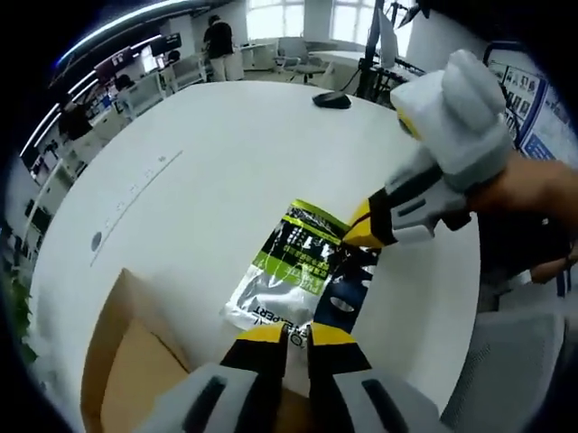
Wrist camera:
<question>The spot at (384, 257) and the spot at (338, 155): which is further from the camera?</question>
<answer>The spot at (338, 155)</answer>
<question>The spot at (283, 115) and the spot at (362, 308): which is further from the camera?</question>
<answer>The spot at (283, 115)</answer>
<question>The spot at (210, 153) and the spot at (293, 76): which is further from the camera?</question>
<answer>The spot at (293, 76)</answer>
<question>What is the depth value of the spot at (412, 320)?</question>
<answer>16.5 cm</answer>
<question>What's the spatial distance between the spot at (283, 115) and the spot at (412, 320)?</question>
<answer>43.1 cm</answer>
